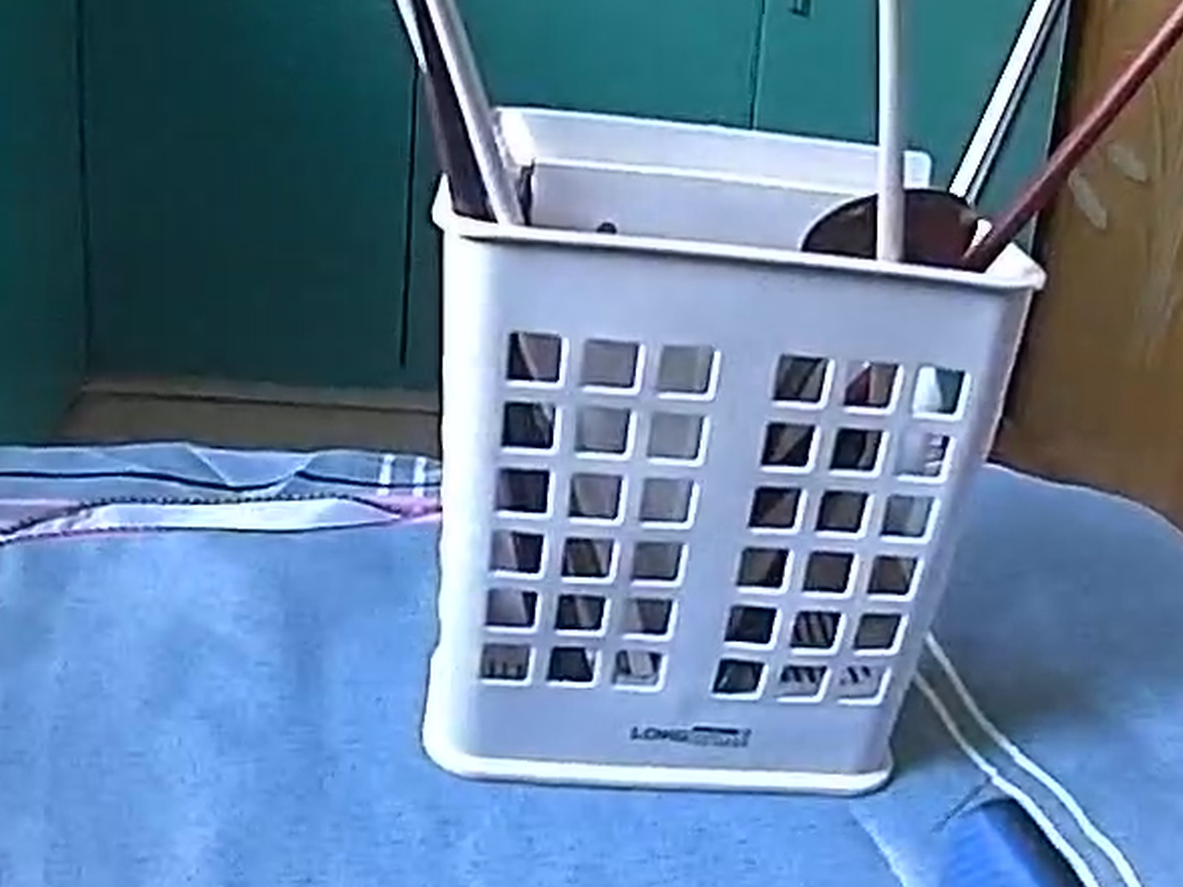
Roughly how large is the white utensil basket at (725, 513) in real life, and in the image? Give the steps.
True span ≈ 18.5 cm
Opposite edges: (708, 787), (744, 132)
Span in pixels = √((744 - 708)² + (787 - 132)²) = 656 px
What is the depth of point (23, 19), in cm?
124.1
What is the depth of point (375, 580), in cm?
41.8
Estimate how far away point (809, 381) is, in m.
0.287
